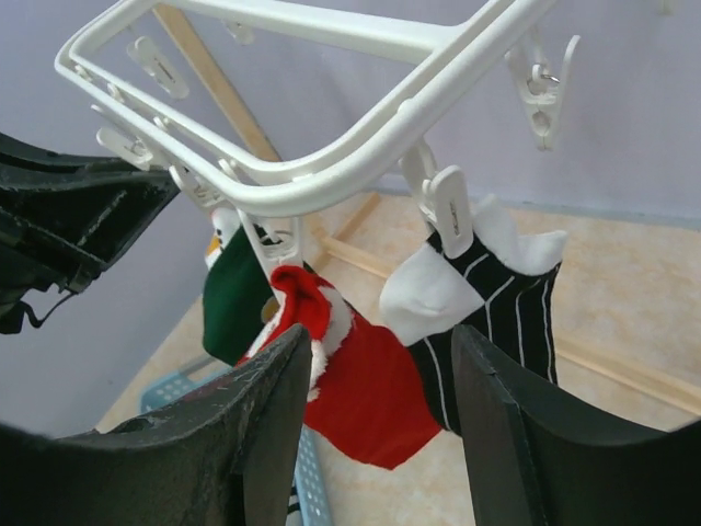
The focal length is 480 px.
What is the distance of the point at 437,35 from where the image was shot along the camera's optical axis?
18.3 cm

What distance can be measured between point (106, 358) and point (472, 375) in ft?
2.846

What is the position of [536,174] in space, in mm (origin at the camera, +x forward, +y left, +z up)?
(679, -276, 131)

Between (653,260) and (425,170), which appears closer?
(425,170)

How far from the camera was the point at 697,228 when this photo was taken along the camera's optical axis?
0.558m

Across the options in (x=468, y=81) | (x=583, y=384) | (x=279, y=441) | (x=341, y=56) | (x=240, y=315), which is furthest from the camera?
(x=341, y=56)

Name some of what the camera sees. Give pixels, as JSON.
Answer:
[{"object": "striped sock", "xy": [501, 306]}, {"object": "red sock", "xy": [370, 384]}]

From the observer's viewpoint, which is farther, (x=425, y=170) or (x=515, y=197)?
(x=515, y=197)

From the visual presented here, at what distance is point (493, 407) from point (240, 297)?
19.7cm

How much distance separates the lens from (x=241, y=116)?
24.89 inches

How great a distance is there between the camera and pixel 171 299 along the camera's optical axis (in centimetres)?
91.6

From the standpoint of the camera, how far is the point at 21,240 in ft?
1.000

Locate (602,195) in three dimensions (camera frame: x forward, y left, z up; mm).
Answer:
(637, -357, 95)

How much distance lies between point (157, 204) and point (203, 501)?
28.8 centimetres

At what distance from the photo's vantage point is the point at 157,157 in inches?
12.08

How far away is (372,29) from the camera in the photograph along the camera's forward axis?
20.6cm

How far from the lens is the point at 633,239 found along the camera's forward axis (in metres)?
0.589

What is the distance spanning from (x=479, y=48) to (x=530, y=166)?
0.552m
